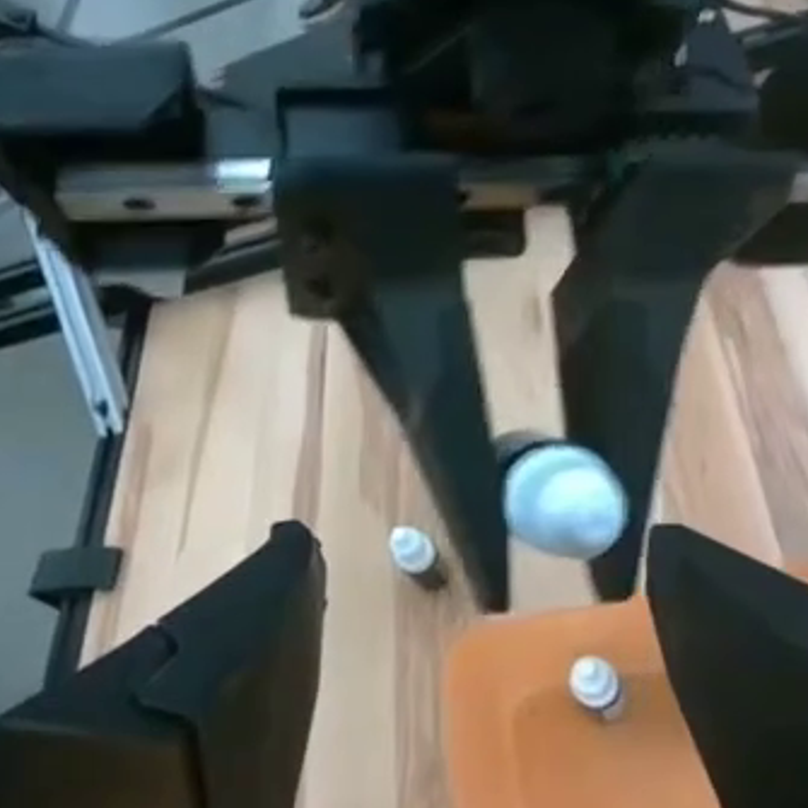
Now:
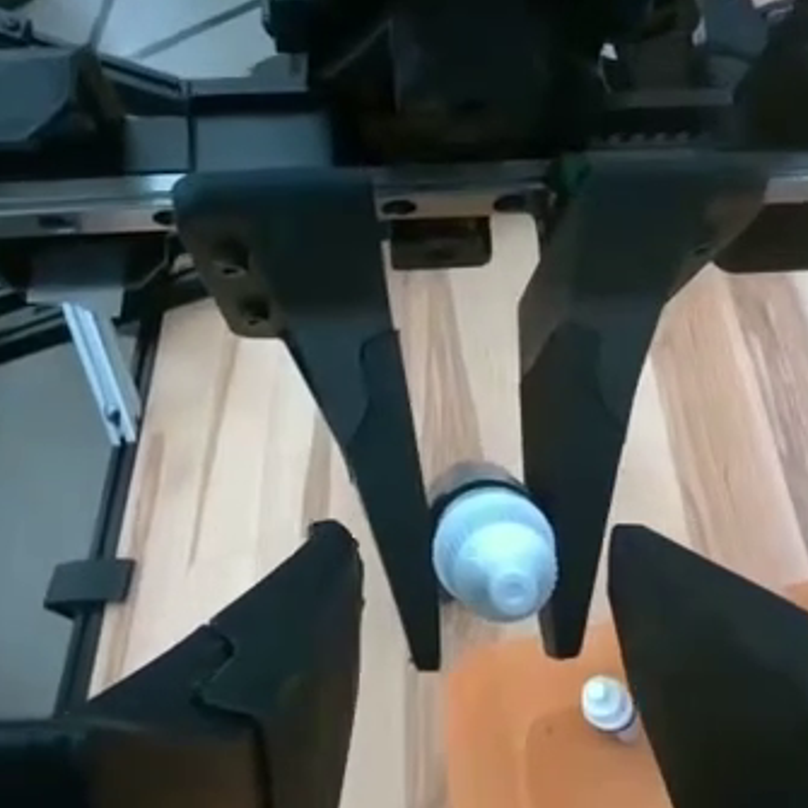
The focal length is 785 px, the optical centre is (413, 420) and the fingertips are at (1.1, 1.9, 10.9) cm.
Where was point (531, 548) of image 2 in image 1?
[607, 495]
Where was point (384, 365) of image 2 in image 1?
[457, 334]
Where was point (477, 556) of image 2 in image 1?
[558, 500]
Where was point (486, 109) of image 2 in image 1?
[550, 108]
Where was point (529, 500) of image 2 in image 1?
[594, 456]
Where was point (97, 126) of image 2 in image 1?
[183, 115]
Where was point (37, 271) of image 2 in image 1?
[106, 253]
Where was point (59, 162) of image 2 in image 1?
[145, 148]
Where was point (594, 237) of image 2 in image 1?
[643, 224]
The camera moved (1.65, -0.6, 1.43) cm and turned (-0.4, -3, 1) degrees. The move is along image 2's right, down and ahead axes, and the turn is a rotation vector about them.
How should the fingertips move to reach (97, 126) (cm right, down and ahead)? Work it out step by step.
Match in image 1: (183, 115)
Lens distortion: small
With the camera's turn undone = (183, 115) rotated by (0.4, 3, -1) degrees = (221, 117)
Shift in x = 221 - 97 = 124 px
Pixels from centre = 221 - 413 = -192 px
Depth = (focal length × move right - pixels from centre × move ahead) / shift = (785 × 1.65 - (-192) × 1.43) / 124 = (1295.25 - (-274.56)) / 124 = 1569.81 / 124 = 12.7 cm
Right of the camera = (x - centre x) × depth / focal length = (97 - 413) × 12.7 / 785 = -5.1 cm
Down from the camera = (y - centre y) × depth / focal length = (126 - 420) × 12.7 / 785 = -4.8 cm
Offset = (right, down, depth) - fingertips = (-5.1, -4.8, 12.7) - (1.1, 1.9, 10.9) = (-6.2, -6.7, 1.8) cm
Would closing now pinch that exact spot? no
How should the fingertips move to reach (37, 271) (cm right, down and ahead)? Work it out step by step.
Match in image 1: (106, 253)
Lens distortion: small
With the camera's turn undone = (106, 253) rotated by (0.4, 3, -1) degrees = (149, 255)
Shift in x = 149 - 37 = 112 px
Pixels from centre = 149 - 413 = -264 px
Depth = (focal length × move right - pixels from centre × move ahead) / shift = (785 × 1.65 - (-264) × 1.43) / 112 = (1295.25 - (-377.52)) / 112 = 1672.77 / 112 = 14.9 cm
Right of the camera = (x - centre x) × depth / focal length = (37 - 413) × 14.9 / 785 = -7.1 cm
Down from the camera = (y - centre y) × depth / focal length = (271 - 420) × 14.9 / 785 = -2.8 cm
Offset = (right, down, depth) - fingertips = (-7.1, -2.8, 14.9) - (1.1, 1.9, 10.9) = (-8.2, -4.7, 4.0) cm
Would closing now pinch that exact spot? no
